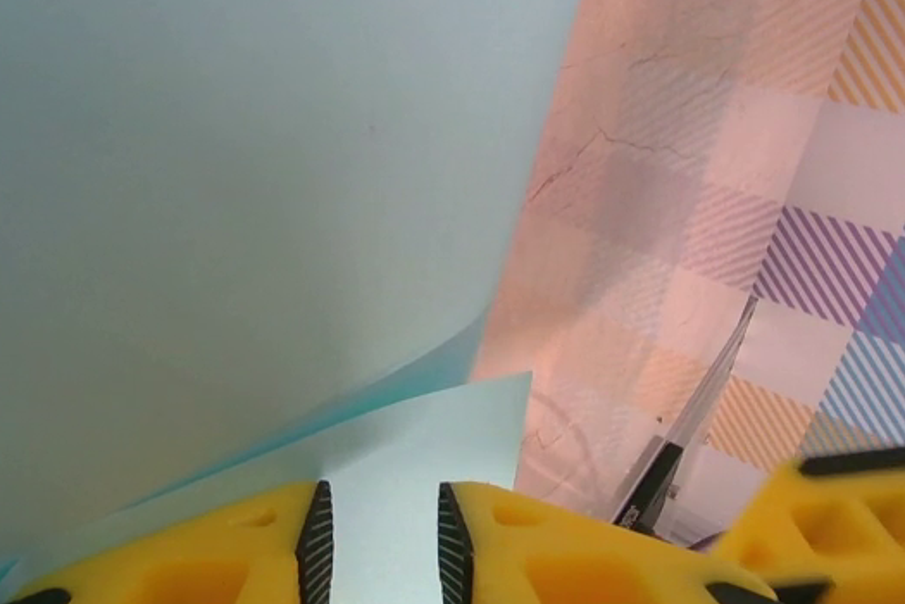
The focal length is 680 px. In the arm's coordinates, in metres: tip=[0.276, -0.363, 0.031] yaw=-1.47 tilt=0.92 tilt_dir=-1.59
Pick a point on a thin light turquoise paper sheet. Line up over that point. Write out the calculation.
Thin light turquoise paper sheet: at (240, 80)
Where the gripper would land: (336, 485)
Gap right in the image ≈ -0.007 m
Gap up in the image ≈ 0.060 m
Image right, in the arm's axes = (cos(yaw), sin(yaw)) = (cos(-1.47), sin(-1.47)) = (0.101, -0.995)
Image up, in the arm's axes = (-sin(yaw), cos(yaw)) = (0.995, 0.101)
Move = gap right × image right + gap up × image up = -0.007 × (0.101, -0.995) + 0.060 × (0.995, 0.101) = (0.059, 0.013) m
Goal = tip + move = (0.276, -0.363) + (0.059, 0.013) = (0.335, -0.350) m
Length of the move = √(0.059² + 0.013²) = 0.060 m
Lined up to begin with (within 0.02 m)? 0.060 ≥ 0.02, so no
